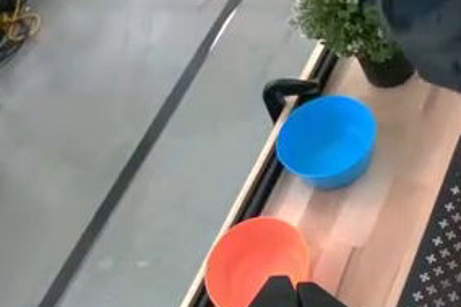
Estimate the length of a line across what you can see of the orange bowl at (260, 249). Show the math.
Actual size ≈ 12.0 cm
Edge pixels: (206, 287), (301, 235)
Size in pixels = √((301 - 206)² + (287 - 235)²) = 108 px
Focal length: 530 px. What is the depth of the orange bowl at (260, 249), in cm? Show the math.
Depth = focal length × actual size / size in pixels = 530 × 12.0 / 108 = 58.9 cm
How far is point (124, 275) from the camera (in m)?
1.767
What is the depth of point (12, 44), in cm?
284.8
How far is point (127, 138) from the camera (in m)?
2.124
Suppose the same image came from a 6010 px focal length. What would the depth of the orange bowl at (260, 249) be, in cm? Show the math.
Depth = focal length × actual size / size in pixels = 6010 × 12.0 / 108 = 667.8 cm
